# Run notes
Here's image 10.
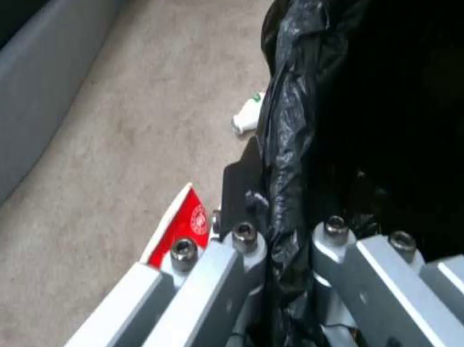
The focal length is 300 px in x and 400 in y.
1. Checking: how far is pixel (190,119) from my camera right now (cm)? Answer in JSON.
{"value_cm": 68.9}
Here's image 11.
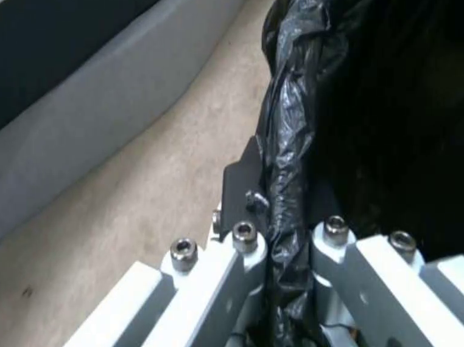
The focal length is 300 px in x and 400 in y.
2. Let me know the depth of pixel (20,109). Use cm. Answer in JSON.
{"value_cm": 48.2}
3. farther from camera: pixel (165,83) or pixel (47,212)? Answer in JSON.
{"value": "pixel (165,83)"}
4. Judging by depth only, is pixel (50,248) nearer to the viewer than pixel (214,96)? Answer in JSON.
{"value": true}
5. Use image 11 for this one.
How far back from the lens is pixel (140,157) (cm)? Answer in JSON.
{"value_cm": 66.5}
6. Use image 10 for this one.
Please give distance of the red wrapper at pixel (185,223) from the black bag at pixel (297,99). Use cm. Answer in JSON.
{"value_cm": 36.7}
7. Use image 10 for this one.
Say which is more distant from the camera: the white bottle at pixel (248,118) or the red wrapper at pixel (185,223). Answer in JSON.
{"value": "white bottle"}
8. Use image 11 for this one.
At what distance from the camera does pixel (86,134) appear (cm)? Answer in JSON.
{"value_cm": 60.3}
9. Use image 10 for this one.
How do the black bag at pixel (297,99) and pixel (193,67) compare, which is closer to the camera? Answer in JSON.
{"value": "black bag at pixel (297,99)"}
